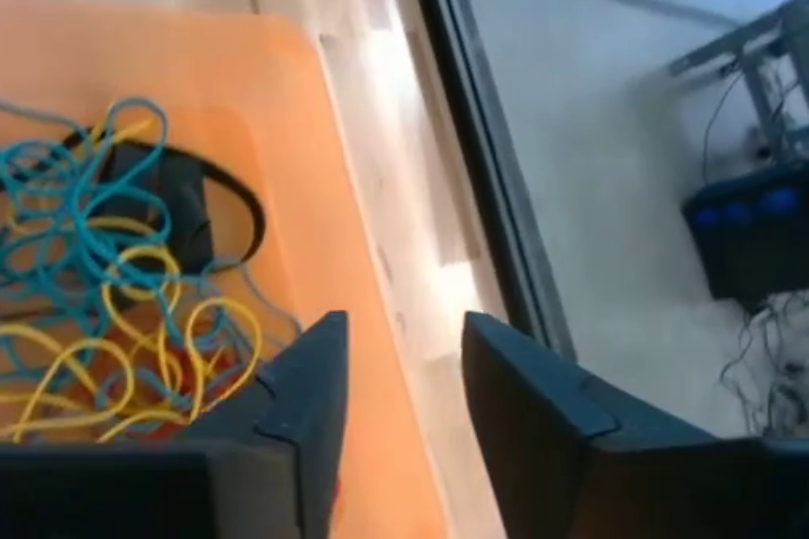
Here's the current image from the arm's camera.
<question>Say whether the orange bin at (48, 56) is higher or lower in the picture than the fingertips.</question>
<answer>The orange bin at (48, 56) is higher in the picture.</answer>
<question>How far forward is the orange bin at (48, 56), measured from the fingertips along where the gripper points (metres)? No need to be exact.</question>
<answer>0.16 m along the approach axis.</answer>
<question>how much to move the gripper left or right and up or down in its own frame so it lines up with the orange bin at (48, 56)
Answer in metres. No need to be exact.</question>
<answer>Move 0.16 m to the left and 0.06 m up.</answer>
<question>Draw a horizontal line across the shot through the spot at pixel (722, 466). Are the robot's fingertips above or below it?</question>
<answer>The robot's fingertips appear above the spot at pixel (722, 466) in the shot.</answer>
